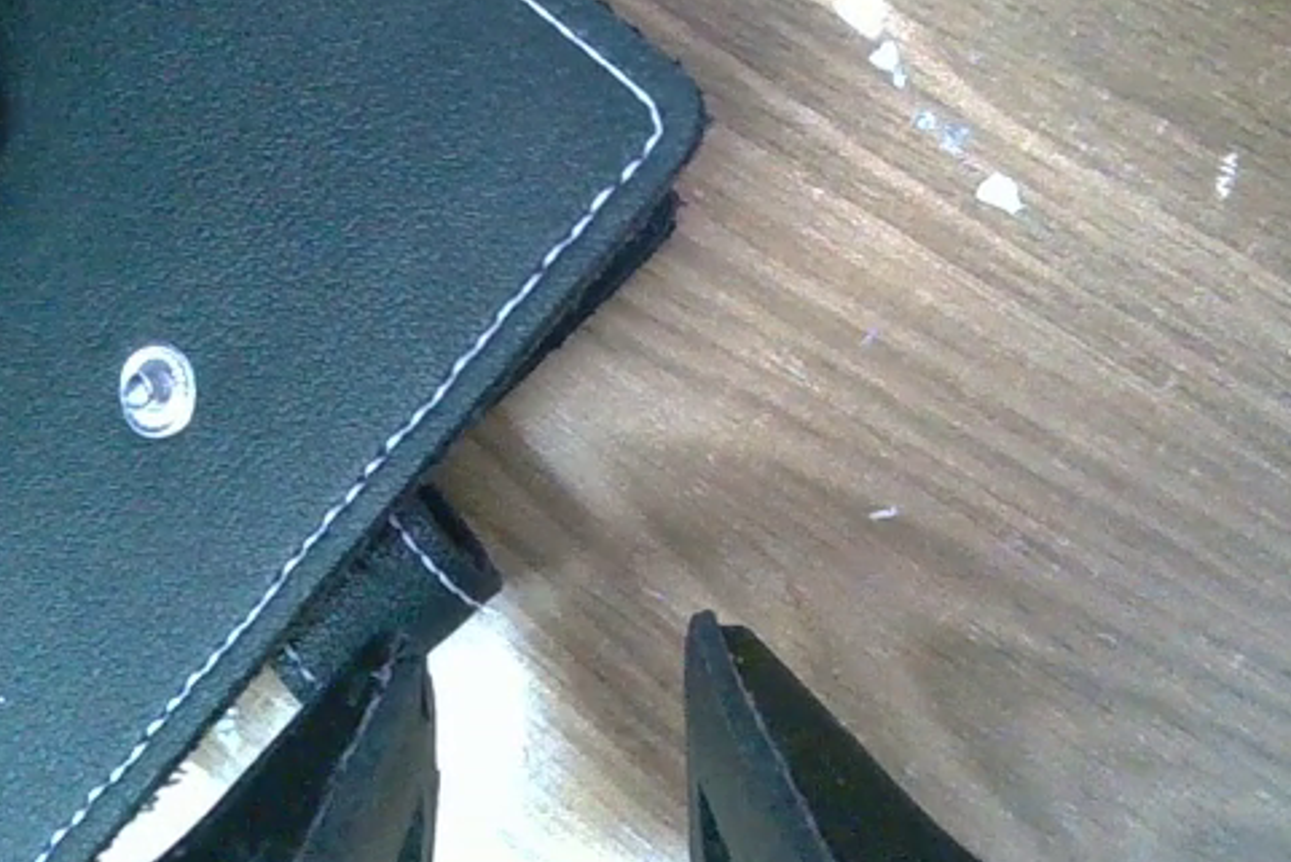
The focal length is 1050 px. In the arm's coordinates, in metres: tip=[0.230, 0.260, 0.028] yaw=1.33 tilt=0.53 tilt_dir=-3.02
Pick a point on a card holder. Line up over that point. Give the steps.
Card holder: pixel (315, 135)
Going straight down, the gripper lands at: (593, 637)
Gap right in the image ≈ -0.021 m
Gap up in the image ≈ 0.051 m
Image right, in the arm's axes = (cos(yaw), sin(yaw)) = (cos(1.33), sin(1.33)) = (0.238, 0.971)
Image up, in the arm's axes = (-sin(yaw), cos(yaw)) = (-0.971, 0.238)
Move = gap right × image right + gap up × image up = -0.021 × (0.238, 0.971) + 0.051 × (-0.971, 0.238) = (-0.055, -0.008) m
Target = tip + move = (0.230, 0.260) + (-0.055, -0.008) = (0.175, 0.252) m
Distance to move = √((-0.055)² + (-0.008)²) = 0.056 m
Lined up already (within 0.02 m)? 0.056 ≥ 0.02, so no
